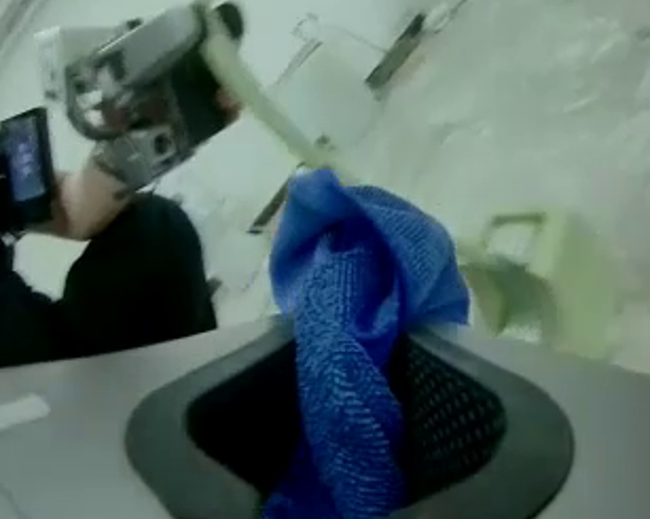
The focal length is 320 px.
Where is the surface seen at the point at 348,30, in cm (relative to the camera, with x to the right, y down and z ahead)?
(13.6, -154.5, 180.7)

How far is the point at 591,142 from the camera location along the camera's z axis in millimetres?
284

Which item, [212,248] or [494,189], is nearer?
[494,189]

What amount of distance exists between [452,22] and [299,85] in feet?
2.74

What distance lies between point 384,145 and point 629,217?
87.1 centimetres

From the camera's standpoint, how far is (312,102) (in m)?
1.27

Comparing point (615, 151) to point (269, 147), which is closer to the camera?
point (615, 151)

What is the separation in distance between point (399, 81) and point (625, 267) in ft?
4.99

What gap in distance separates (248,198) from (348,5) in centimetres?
154.3

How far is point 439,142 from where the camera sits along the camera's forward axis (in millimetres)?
657

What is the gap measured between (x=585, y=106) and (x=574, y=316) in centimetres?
28.3

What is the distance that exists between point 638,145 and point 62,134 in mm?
2873

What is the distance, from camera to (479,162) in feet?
1.59

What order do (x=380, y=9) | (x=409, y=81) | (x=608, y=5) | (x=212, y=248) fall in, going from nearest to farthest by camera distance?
(x=608, y=5), (x=409, y=81), (x=212, y=248), (x=380, y=9)

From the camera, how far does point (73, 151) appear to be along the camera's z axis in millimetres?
1919

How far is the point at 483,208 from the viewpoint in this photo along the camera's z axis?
42.4 centimetres

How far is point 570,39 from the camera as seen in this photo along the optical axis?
1.225 ft

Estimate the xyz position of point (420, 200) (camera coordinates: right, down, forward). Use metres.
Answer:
(0.186, -0.110, 0.602)

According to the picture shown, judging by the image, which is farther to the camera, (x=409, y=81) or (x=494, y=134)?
(x=409, y=81)

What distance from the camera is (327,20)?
5.798 ft

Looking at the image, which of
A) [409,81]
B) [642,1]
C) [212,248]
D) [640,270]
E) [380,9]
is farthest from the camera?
[380,9]

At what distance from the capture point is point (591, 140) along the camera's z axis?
0.28 meters

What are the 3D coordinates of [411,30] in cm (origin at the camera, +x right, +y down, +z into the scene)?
(61.1, -159.7, 182.1)
